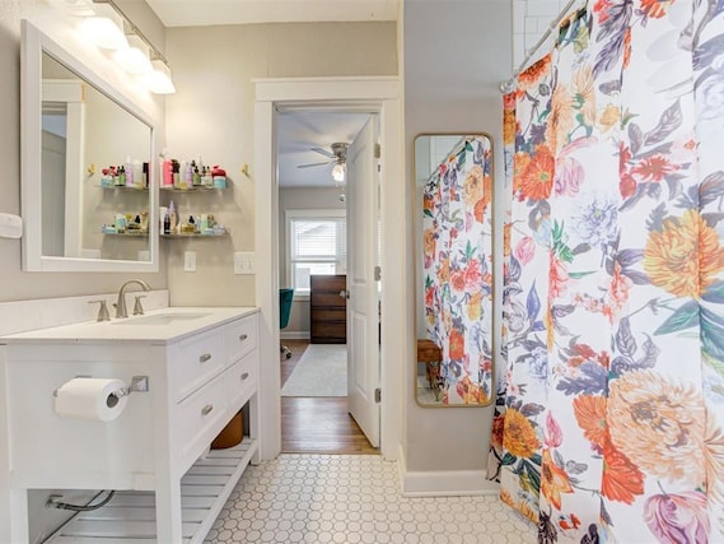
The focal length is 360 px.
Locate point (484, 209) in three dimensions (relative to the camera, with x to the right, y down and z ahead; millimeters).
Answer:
(589, -302, 1759)

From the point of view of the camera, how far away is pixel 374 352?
220cm

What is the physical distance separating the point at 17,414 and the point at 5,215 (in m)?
0.61

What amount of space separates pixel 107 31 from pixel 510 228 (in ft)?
6.26

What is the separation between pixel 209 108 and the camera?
203 cm

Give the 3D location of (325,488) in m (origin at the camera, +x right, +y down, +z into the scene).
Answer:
(-0.19, 1.07, 1.77)

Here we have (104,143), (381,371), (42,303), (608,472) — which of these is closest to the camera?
(608,472)

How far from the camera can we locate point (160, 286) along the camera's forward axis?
1.96 meters

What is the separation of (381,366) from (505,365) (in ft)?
2.29

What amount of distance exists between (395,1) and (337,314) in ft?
13.1

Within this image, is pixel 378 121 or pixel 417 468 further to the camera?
pixel 378 121

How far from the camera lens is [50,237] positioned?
1.23m

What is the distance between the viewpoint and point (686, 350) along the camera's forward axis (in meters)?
0.81

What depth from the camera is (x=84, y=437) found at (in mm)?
1048

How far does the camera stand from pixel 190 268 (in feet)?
6.65

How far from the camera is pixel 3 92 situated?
1080mm

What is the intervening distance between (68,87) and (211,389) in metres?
1.28

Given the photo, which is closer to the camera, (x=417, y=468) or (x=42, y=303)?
(x=42, y=303)

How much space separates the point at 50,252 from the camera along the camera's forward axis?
1.23 m

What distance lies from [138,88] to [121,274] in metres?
0.96

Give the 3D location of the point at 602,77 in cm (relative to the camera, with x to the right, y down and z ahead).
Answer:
(68, -56, 105)

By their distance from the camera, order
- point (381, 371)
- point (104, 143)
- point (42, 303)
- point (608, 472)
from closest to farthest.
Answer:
point (608, 472) < point (42, 303) < point (104, 143) < point (381, 371)

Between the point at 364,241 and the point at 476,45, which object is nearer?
the point at 476,45
